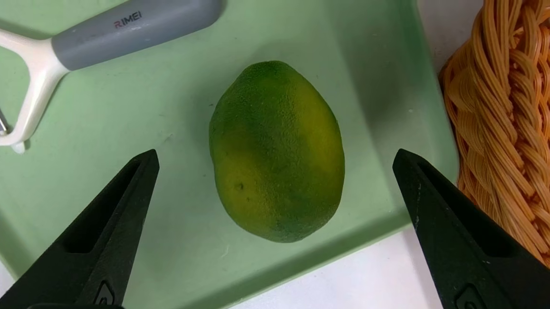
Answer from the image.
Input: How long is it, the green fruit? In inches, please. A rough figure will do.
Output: 3 inches
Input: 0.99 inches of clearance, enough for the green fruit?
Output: No
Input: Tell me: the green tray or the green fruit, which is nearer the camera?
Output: The green fruit
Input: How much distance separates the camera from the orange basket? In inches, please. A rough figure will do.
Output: 4 inches
